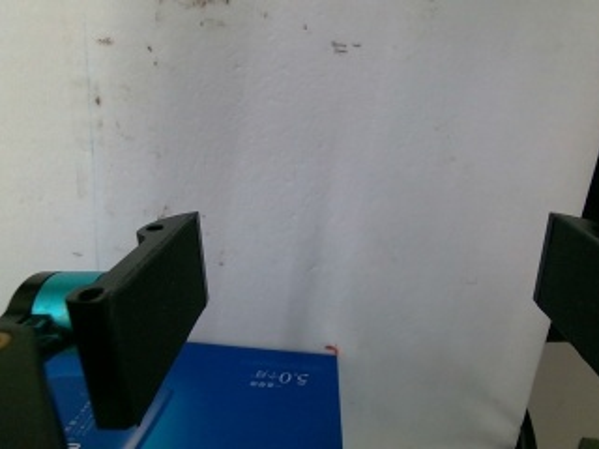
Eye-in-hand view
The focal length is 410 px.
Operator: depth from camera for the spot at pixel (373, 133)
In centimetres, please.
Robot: The spot at pixel (373, 133) sits about 22.9 centimetres away.
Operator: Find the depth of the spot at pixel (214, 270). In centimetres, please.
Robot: Its depth is about 25.5 centimetres.
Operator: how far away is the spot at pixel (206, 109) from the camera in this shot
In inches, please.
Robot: Roughly 9.1 inches from the viewpoint.
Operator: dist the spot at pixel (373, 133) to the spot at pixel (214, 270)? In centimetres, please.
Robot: Around 12.7 centimetres.
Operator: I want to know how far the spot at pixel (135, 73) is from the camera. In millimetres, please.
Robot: I'd estimate 228 millimetres.
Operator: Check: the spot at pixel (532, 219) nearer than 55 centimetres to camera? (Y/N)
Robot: Y.
